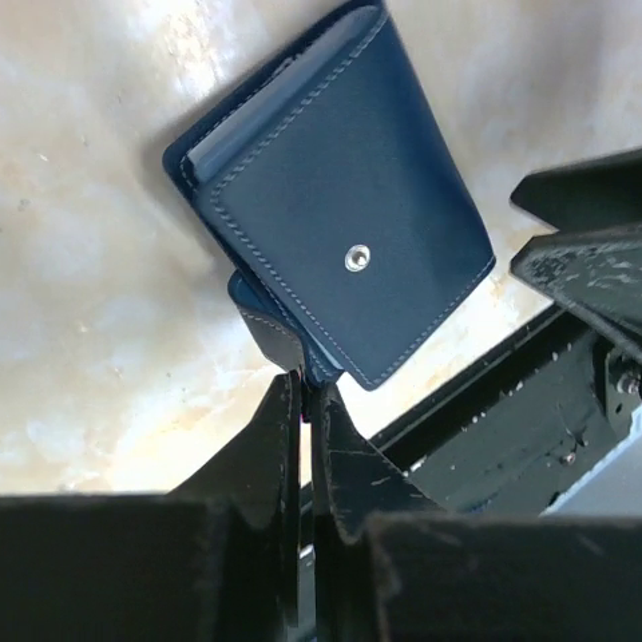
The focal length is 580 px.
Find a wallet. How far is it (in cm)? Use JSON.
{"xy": [313, 170], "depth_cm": 15.5}
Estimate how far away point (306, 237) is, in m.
0.162
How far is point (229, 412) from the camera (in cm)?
20.2
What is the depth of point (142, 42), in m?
0.139
